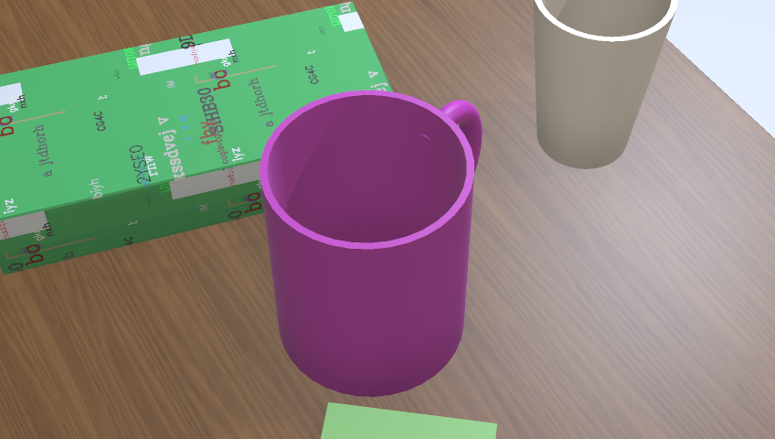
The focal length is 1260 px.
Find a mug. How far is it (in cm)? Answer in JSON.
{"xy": [370, 196], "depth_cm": 56.5}
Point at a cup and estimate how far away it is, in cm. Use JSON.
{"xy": [594, 73], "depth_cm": 56.8}
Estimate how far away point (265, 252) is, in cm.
59.4
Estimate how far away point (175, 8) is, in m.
0.71
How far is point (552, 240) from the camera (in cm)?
59.8
